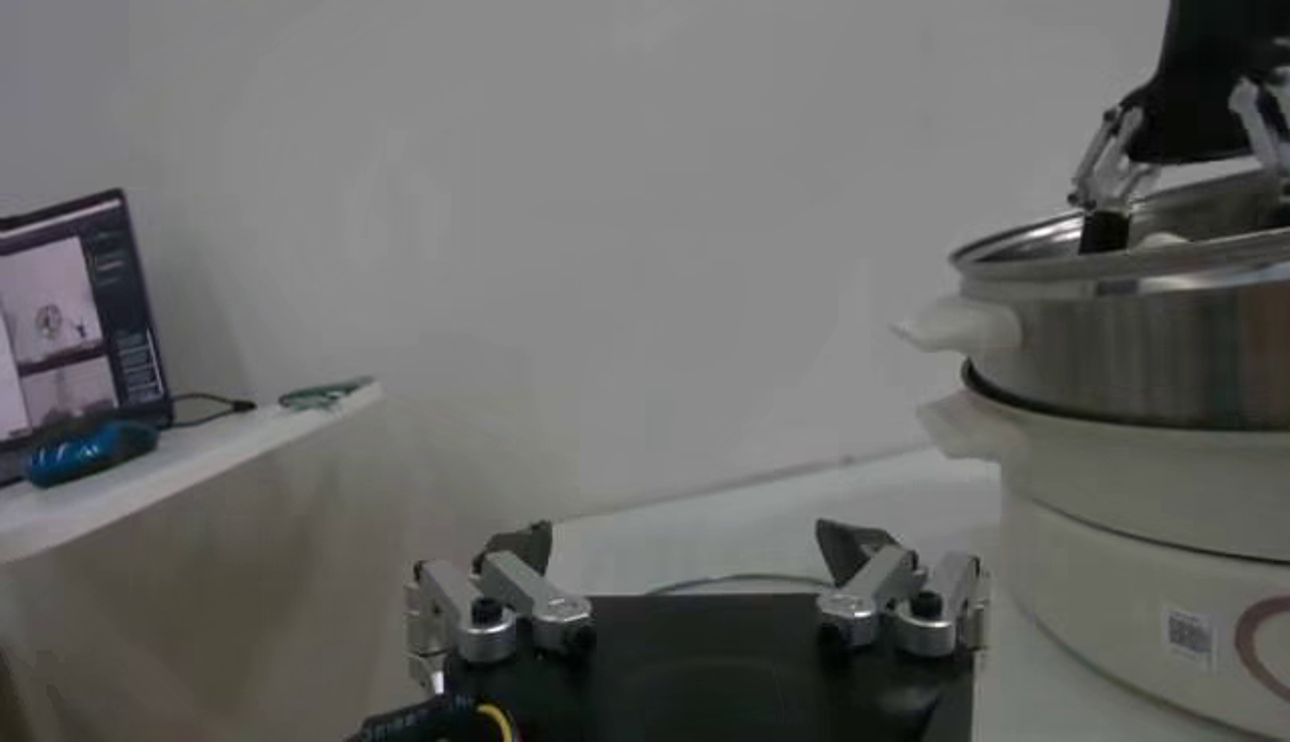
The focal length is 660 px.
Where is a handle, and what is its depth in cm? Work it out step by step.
Location: (964, 325)
Edge pixels: (893, 325), (1020, 325)
Apparent size = 1020 - 893 = 127 px
True size ≈ 6.7 cm
Depth = focal length × true size / apparent size = 660 × 6.7 / 127 = 34.8 cm
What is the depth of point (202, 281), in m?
0.77
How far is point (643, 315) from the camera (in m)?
0.71
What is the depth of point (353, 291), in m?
0.75
